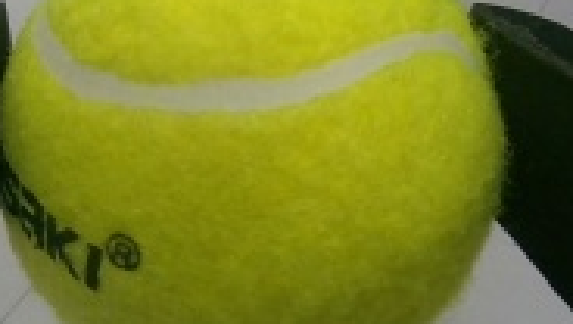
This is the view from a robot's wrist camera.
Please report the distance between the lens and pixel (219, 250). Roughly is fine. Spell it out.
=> Eight centimetres
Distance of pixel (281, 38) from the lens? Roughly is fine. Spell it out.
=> Eight centimetres
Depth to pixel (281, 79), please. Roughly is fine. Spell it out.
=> Eight centimetres
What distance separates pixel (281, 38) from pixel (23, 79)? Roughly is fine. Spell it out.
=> Four centimetres
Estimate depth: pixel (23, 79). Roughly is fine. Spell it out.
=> Nine centimetres
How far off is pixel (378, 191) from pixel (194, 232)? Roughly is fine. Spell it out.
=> Two centimetres
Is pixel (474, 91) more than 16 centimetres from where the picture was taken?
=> No
